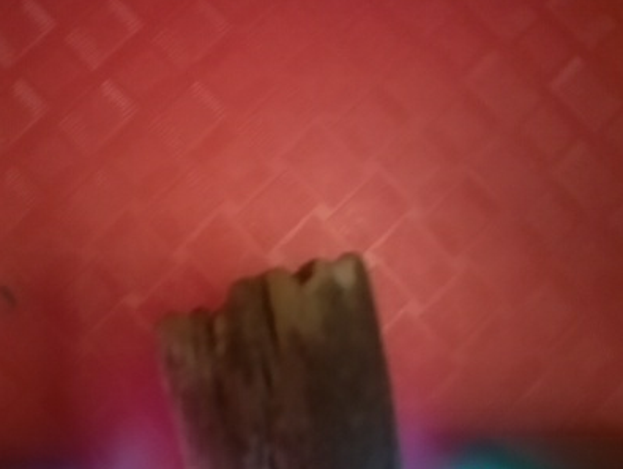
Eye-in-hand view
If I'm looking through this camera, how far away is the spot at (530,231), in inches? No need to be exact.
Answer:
3in
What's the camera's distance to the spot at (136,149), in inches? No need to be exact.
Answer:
3in
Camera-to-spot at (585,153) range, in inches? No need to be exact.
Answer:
3in
